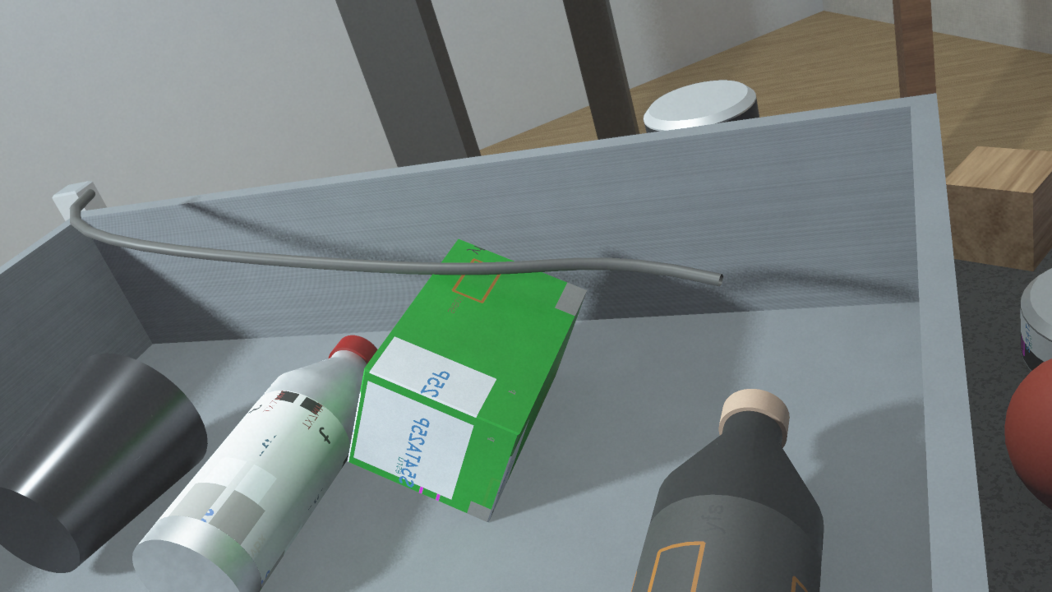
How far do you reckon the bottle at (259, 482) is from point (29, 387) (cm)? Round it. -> 29 cm.
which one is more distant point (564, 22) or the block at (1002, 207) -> Point (564, 22).
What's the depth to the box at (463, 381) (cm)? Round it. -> 43 cm.
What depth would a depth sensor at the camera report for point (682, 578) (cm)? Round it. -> 31 cm.
